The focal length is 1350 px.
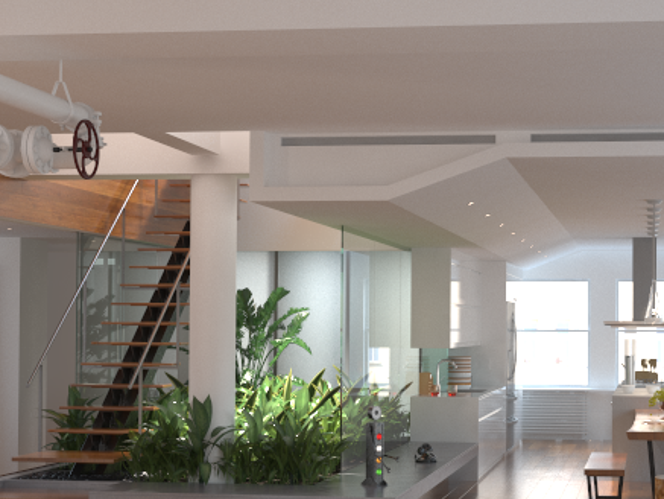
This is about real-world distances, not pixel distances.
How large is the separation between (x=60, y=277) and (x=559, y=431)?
6940mm

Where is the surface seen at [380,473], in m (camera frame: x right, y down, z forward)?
(0.34, 1.58, 9.47)

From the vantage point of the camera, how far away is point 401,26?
5.17m

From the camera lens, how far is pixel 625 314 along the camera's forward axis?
17.8 m

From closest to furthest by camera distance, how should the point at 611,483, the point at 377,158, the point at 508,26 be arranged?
the point at 508,26 < the point at 377,158 < the point at 611,483

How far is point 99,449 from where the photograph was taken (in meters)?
10.6

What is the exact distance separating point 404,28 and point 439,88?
69.5 inches

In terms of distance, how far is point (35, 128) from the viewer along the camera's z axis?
6.09 metres

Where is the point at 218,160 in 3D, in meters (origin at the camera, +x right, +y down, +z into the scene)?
(-0.80, -0.63, 9.81)

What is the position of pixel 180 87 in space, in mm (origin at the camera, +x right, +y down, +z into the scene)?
(-768, -826, 7083)

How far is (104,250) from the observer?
1217 centimetres

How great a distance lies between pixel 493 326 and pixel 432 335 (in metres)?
2.52

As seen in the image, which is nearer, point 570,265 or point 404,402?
point 404,402

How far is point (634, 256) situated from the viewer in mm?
15090

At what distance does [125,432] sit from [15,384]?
11.5 ft

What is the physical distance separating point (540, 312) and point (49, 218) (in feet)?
29.1

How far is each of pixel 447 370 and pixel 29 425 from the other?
4.71 m

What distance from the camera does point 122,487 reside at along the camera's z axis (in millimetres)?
9440

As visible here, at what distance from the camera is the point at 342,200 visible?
8.42 meters

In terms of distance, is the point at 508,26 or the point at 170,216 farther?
the point at 170,216

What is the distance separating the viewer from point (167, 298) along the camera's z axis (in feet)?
35.7

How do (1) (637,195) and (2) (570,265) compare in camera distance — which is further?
(2) (570,265)

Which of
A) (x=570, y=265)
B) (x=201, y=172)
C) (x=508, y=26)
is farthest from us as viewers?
(x=570, y=265)
